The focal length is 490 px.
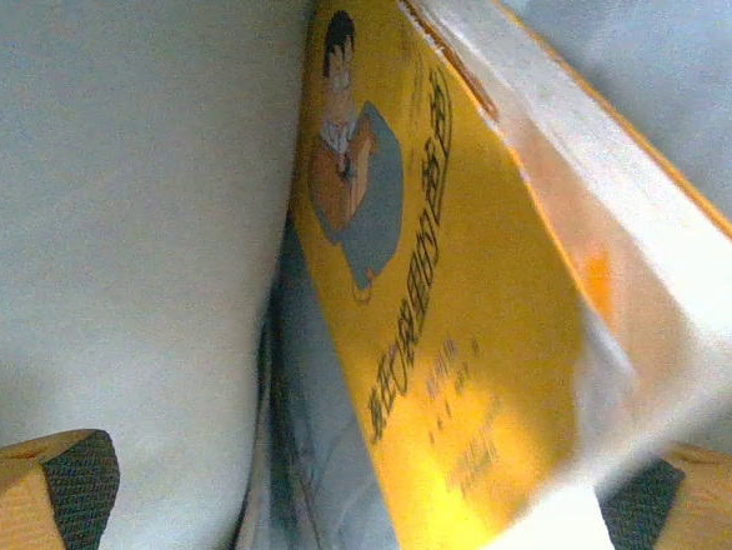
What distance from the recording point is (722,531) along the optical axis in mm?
64

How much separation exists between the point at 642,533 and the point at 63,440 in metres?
0.10

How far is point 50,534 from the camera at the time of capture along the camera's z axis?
2.96 inches

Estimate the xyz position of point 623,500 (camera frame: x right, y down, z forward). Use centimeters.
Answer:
(4.6, 4.0, 8.6)

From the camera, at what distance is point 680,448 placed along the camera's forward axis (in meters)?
0.08

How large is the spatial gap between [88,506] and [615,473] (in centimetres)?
9.5

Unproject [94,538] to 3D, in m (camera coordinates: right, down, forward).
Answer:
(-0.050, 0.048, 0.087)

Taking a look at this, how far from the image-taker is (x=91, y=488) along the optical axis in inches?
3.39

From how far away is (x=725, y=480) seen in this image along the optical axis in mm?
72

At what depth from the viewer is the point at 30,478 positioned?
71 millimetres

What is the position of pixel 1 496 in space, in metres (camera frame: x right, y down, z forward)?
(-0.050, 0.031, 0.066)

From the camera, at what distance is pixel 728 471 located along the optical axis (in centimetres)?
7.4

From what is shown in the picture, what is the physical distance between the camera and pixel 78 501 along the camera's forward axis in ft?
0.27

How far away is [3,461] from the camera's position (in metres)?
0.07
